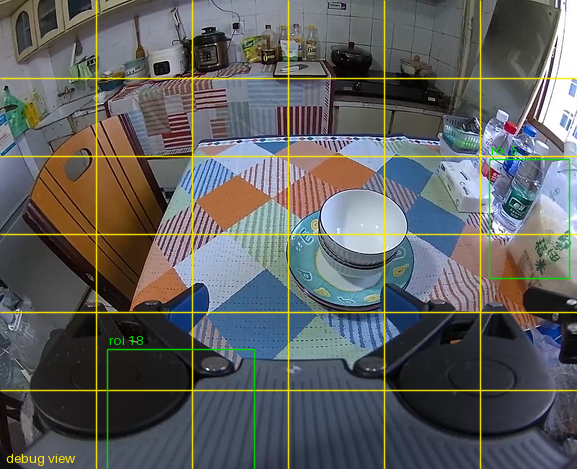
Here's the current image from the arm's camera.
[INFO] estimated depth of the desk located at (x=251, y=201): 569 millimeters
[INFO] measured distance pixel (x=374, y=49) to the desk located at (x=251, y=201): 1580 millimeters
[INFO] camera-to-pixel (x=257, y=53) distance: 1471 millimeters
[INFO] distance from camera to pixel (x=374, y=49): 1480 millimeters
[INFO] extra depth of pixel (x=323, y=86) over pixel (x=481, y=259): 854 millimeters
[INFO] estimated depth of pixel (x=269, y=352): 346 millimeters
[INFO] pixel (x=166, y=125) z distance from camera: 1402 millimeters
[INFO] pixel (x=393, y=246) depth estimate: 313 millimeters
